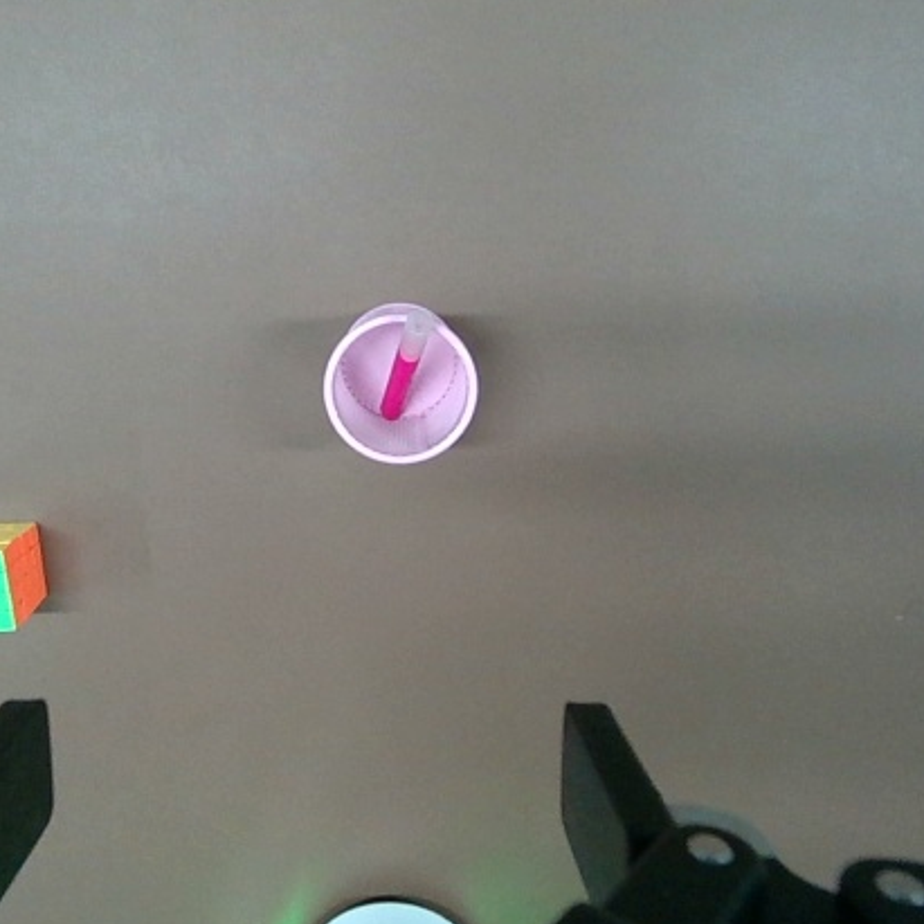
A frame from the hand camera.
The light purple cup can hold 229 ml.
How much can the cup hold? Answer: 229 ml
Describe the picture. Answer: A gripper is over a plain grey-brown surface with a light purple cup holding a pink marker, and part of a colourful cube shows at the left edge.
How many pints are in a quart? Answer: 2 pints
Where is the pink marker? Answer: Inside the light purple cup
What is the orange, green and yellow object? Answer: It looks like a puzzle cube, partly out of view.
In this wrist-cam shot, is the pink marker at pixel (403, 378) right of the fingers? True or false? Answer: true
